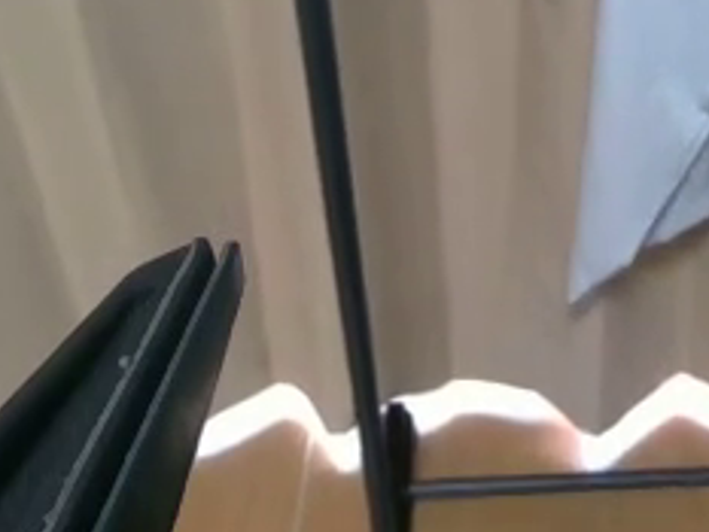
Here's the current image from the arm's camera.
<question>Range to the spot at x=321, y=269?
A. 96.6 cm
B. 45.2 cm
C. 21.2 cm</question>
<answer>A</answer>
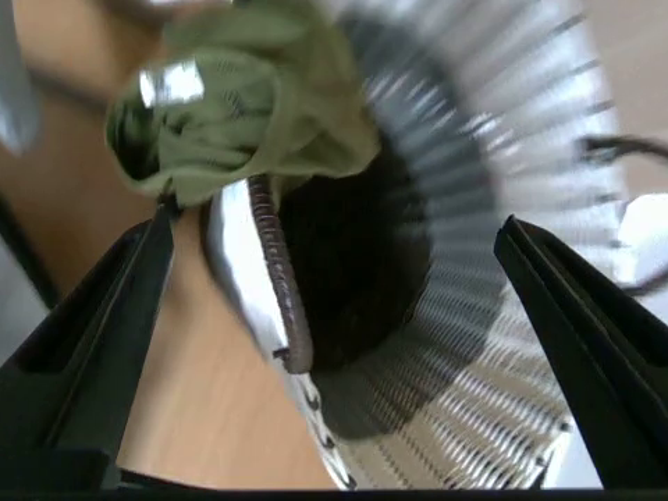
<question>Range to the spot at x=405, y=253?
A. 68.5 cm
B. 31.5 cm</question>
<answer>A</answer>
